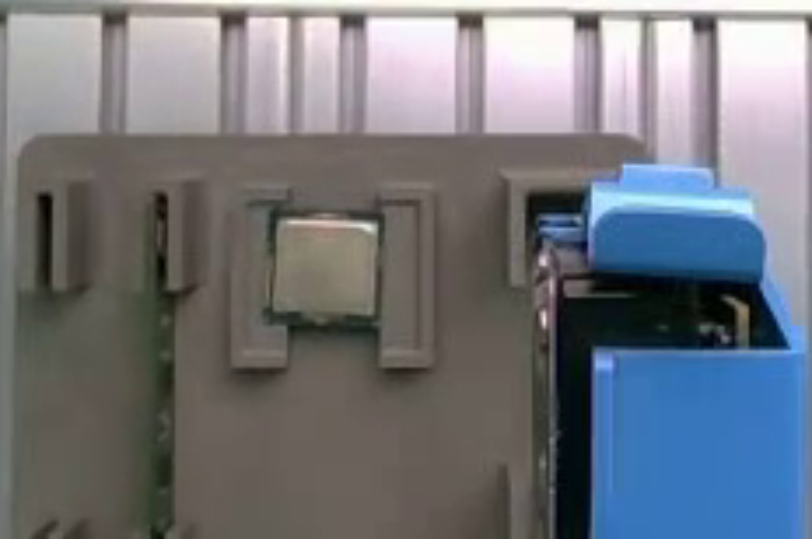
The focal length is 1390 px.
Tell me how wide the square metal-capped processor chip @ [323, 250] is.
about 34mm
